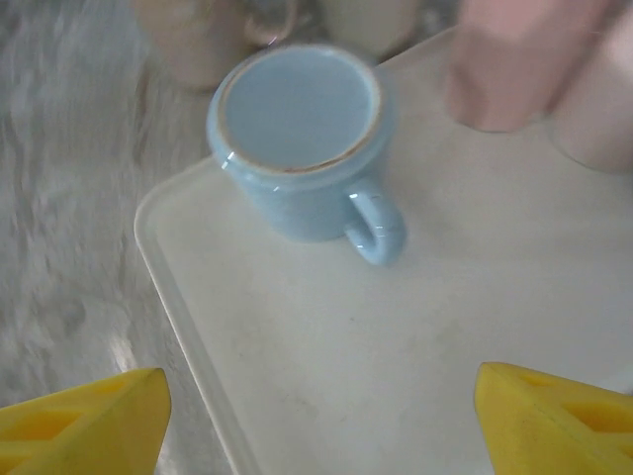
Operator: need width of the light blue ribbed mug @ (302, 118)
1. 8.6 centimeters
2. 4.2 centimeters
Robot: 1
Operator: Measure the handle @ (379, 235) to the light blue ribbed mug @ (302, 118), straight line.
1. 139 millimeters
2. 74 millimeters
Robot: 2
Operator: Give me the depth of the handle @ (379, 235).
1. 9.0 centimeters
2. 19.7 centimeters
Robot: 2
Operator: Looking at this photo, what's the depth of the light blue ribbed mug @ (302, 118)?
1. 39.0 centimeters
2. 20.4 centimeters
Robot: 2
